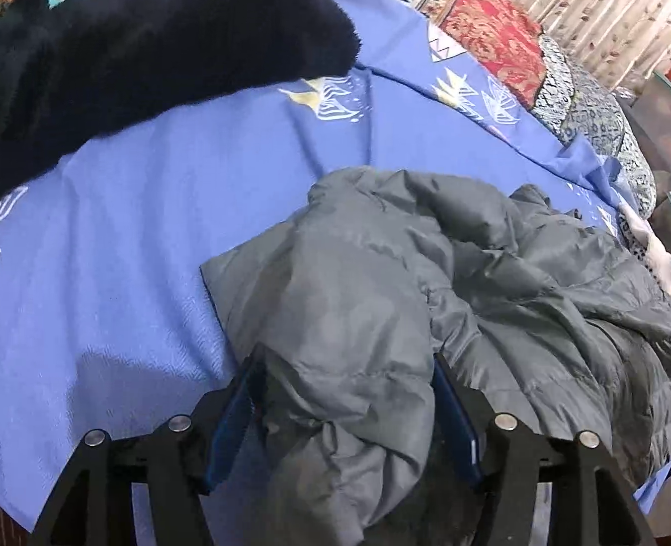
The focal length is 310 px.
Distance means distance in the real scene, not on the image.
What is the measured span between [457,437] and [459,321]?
0.071m

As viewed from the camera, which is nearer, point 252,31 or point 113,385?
point 113,385

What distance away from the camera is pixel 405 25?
374 mm

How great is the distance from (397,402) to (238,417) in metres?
0.049

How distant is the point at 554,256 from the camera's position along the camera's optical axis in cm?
16.6

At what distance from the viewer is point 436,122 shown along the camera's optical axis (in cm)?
34.2

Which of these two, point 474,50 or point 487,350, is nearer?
point 487,350

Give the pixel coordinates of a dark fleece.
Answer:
(138, 43)

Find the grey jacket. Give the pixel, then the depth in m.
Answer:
(440, 304), 0.133 m

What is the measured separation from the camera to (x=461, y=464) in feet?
0.218

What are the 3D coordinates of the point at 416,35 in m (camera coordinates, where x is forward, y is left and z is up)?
(0.382, -0.129, 0.388)

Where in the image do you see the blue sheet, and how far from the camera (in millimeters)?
(113, 243), 153 millimeters

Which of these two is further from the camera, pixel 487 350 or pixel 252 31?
pixel 252 31

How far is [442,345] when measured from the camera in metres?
0.130

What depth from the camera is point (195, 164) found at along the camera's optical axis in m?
0.199

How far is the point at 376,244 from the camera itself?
127 millimetres

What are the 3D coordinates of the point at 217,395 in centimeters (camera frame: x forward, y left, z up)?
(8.6, 3.7, -3.8)

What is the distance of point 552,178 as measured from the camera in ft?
1.356

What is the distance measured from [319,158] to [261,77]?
131mm

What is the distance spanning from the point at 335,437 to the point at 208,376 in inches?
3.27
